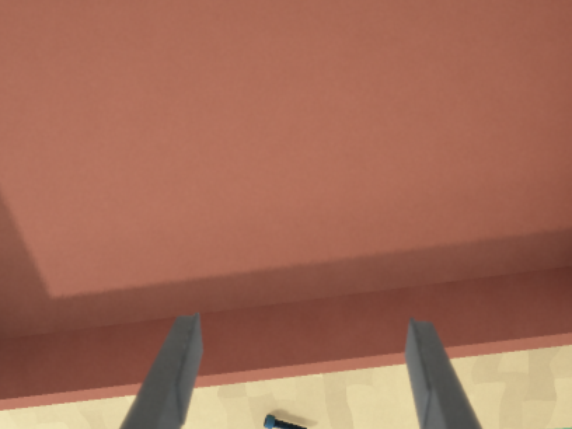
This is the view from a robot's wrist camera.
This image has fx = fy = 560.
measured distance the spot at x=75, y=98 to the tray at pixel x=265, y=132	7.7 centimeters
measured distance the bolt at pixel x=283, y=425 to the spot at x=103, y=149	18.4 centimeters
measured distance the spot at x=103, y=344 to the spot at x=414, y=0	20.7 centimeters
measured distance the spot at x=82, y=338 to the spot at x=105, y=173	9.1 centimeters
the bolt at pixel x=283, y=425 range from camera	31.8 centimeters
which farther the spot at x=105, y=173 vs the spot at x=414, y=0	The spot at x=105, y=173
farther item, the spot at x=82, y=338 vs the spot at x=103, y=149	The spot at x=82, y=338
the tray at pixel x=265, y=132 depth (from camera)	23.4 centimeters
